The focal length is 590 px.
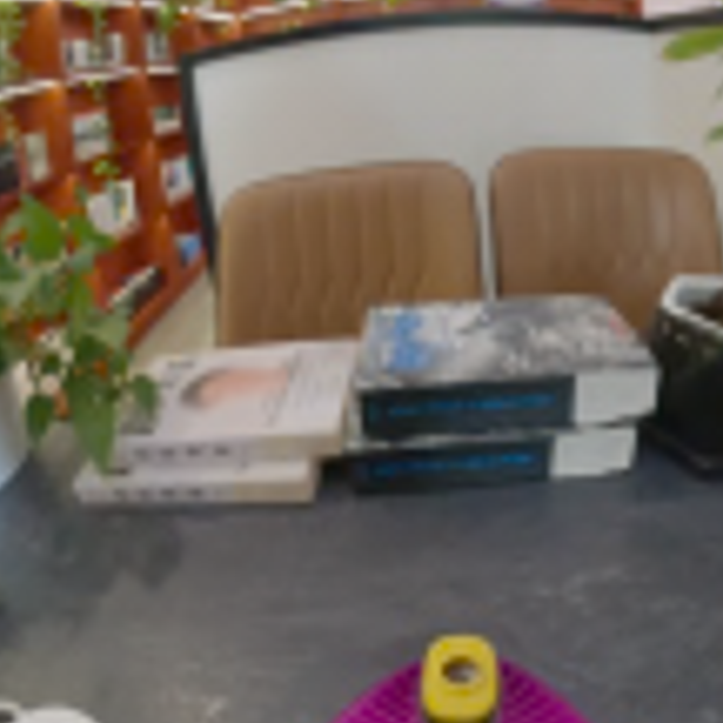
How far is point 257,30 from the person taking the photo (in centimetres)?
422.2

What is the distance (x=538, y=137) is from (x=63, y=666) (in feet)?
4.544

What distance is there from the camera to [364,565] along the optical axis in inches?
13.97

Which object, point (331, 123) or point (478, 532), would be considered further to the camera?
point (331, 123)

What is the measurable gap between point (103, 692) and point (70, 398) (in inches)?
9.76

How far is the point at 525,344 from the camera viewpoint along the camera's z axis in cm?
40.6

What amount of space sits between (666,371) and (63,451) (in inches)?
21.88

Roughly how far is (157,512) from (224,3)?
4701mm

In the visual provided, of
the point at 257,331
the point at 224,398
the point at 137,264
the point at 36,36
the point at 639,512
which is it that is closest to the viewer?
the point at 639,512

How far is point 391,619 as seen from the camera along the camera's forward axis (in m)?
0.314

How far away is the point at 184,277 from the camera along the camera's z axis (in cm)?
354.5

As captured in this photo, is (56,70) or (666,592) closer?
(666,592)

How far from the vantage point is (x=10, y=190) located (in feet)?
6.377

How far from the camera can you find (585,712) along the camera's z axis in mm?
235

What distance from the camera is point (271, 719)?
263mm

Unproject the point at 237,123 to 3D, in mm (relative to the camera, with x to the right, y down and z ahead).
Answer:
(-326, -602, 1373)

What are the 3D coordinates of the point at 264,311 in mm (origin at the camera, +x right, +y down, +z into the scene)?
(-157, -83, 932)

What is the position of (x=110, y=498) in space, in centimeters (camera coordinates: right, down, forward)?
(-21.1, 10.6, 44.4)

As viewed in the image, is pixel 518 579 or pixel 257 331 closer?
pixel 518 579

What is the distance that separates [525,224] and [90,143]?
7.997ft

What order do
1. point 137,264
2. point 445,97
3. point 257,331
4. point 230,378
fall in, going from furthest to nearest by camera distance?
point 137,264
point 445,97
point 257,331
point 230,378

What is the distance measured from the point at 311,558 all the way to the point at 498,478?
0.143 metres

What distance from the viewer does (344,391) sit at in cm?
45.3
